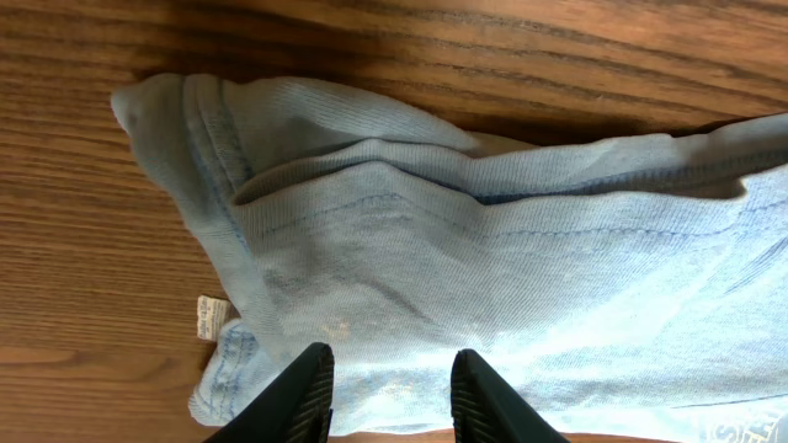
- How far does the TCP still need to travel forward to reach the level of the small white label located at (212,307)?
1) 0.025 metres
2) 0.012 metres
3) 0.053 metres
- 3) 0.053 metres
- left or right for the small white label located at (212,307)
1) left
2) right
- 1) left
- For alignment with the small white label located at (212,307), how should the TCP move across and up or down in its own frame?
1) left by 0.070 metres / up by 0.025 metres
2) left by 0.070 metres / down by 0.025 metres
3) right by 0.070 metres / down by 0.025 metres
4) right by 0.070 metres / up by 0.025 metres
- 2) left by 0.070 metres / down by 0.025 metres
